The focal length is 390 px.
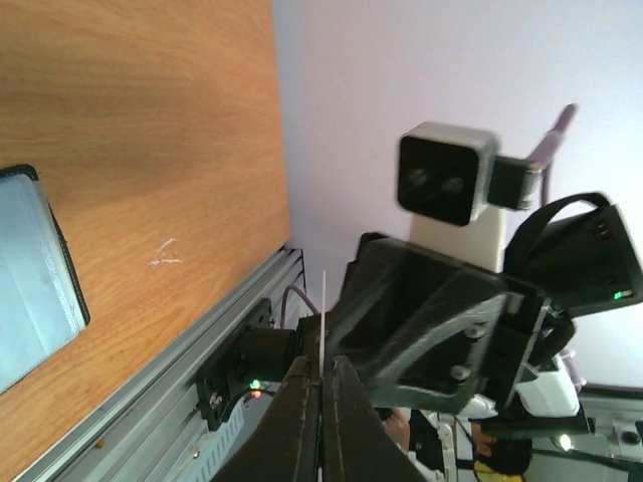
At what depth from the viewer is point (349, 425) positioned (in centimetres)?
6.2

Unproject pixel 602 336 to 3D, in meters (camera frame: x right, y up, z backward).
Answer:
(0.487, -0.169, -0.667)

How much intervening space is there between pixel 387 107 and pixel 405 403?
1.920 feet

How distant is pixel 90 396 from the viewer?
0.837 ft

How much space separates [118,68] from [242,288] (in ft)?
0.961

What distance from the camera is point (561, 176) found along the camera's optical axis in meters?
0.630

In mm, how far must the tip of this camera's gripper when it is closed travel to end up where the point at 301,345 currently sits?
354

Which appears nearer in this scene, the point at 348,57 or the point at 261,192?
the point at 261,192

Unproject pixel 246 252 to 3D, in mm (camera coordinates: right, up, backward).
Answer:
(-92, -19, -509)

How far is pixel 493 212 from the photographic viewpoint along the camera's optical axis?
186mm

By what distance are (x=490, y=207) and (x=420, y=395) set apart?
9.3 cm

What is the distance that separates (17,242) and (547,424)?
1.735ft

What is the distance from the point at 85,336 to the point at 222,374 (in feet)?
0.599

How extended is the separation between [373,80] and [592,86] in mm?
331

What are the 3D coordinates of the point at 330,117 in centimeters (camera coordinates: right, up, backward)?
(2.0, 20.7, -67.7)

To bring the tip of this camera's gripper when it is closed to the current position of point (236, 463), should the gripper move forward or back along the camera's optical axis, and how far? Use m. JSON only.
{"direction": "back", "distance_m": 0.042}

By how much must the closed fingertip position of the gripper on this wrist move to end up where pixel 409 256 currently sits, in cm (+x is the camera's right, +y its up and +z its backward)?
(4.5, 2.5, -10.1)

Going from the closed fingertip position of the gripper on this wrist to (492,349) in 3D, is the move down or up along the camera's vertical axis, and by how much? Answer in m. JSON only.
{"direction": "down", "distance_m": 0.022}

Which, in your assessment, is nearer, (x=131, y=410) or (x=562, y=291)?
(x=562, y=291)

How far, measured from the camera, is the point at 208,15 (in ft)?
1.364

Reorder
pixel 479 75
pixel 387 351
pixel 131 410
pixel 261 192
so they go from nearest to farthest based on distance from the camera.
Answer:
pixel 387 351, pixel 131 410, pixel 261 192, pixel 479 75

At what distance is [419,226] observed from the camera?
214mm

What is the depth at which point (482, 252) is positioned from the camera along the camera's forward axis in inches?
7.72

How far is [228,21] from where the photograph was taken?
0.462m

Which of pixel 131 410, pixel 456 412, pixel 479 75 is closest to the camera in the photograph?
pixel 456 412

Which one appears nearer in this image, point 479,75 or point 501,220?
point 501,220

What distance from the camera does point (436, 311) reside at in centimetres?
15.4
